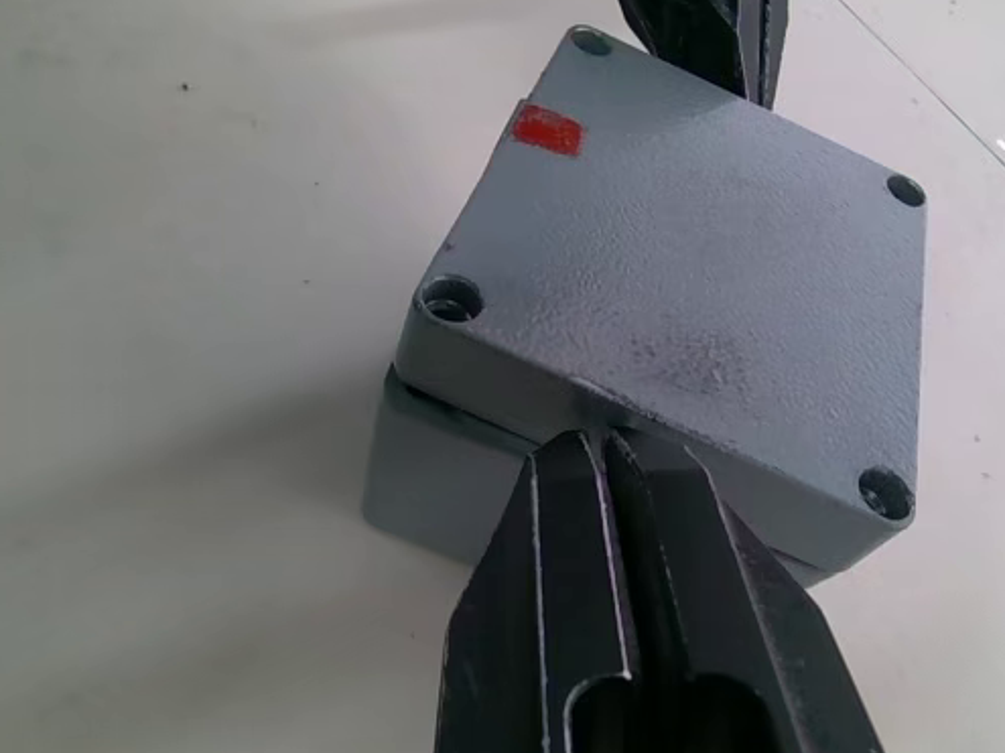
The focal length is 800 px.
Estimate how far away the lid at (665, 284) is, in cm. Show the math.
Actual size ≈ 6.7 cm
Opposite edges: (473, 193), (918, 405)
Size in pixels = √((918 - 473)² + (405 - 193)²) = 493 px
Depth = focal length · actual size / size in pixels = 800 · 6.7 / 493 = 10.9 cm
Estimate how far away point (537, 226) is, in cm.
10.6
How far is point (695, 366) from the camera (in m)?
0.100
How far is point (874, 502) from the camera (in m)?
0.100
